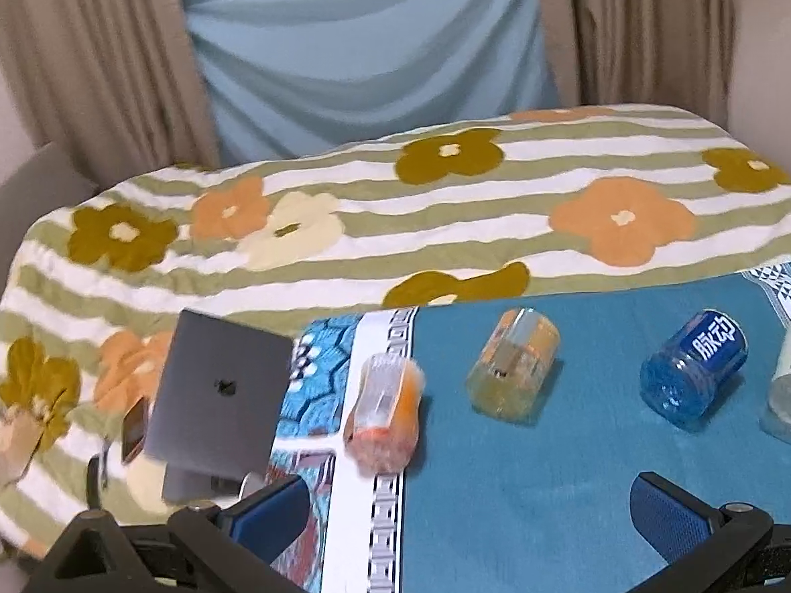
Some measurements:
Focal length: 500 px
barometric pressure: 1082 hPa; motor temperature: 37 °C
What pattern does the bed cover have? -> Green and white stripes with large flowers
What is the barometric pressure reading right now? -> 1082 hPa
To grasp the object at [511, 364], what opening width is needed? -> Roughly 5.6 cm.
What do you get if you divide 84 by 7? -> Dividing 84 by 7 gives 12.
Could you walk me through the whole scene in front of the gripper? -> A bed with a floral, striped cover stands in front of curtains, with a blue cloth spread over the near part. Several bottle-like containers lie or stand on the cloth, and a grey laptop sits to the left. The gripper's two dark fingers with blue pads reach in from the bottom.
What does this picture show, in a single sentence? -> It shows a gripper's view of a bed with a laptop and several colourful drink containers on it.
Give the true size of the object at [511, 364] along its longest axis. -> Somewhere around 9.7 cm.
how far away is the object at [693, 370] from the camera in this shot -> It's 35.6 cm away.
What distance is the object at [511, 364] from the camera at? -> 39.3 cm, roughly.
